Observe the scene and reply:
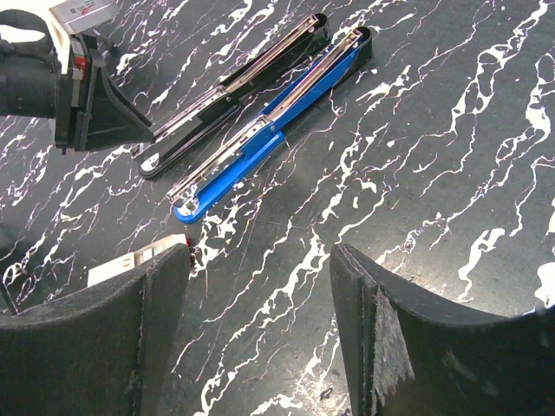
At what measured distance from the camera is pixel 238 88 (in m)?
0.39

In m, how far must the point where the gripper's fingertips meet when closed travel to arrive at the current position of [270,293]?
0.19

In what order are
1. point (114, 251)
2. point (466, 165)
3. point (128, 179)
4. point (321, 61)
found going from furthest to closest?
1. point (128, 179)
2. point (114, 251)
3. point (321, 61)
4. point (466, 165)

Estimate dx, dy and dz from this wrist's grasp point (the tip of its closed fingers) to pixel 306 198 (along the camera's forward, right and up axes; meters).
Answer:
(0.197, 0.037, 0.029)

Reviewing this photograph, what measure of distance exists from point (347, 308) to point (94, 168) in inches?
18.50

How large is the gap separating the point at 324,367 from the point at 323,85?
0.911ft

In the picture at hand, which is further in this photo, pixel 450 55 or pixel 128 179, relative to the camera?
pixel 128 179

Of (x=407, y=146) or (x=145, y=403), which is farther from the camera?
(x=407, y=146)

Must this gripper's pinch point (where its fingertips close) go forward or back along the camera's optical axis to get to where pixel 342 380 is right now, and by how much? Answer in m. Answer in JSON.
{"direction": "forward", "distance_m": 0.133}

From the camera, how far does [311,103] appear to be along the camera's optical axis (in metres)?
0.38

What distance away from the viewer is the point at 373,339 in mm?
91

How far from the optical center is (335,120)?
36.3 cm

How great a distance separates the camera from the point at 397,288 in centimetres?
9.2

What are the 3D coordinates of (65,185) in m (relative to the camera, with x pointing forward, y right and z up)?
(0.493, -0.310, 0.038)

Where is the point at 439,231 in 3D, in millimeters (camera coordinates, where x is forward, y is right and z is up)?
(291, 138, -18)

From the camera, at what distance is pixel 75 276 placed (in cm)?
42.9

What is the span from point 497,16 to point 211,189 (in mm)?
340

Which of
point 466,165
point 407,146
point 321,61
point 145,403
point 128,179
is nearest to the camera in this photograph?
point 145,403

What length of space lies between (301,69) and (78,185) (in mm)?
348

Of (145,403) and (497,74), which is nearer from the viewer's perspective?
(145,403)

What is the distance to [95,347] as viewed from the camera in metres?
0.07

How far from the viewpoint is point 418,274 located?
0.941ft

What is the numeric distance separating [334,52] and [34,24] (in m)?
0.27

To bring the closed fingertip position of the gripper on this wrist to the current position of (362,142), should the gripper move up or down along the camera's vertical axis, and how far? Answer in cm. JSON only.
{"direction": "up", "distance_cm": 8.6}

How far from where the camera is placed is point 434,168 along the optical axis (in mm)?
310

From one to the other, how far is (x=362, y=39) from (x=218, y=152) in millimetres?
192

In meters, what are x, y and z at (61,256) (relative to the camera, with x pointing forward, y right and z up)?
(0.450, -0.289, -0.061)
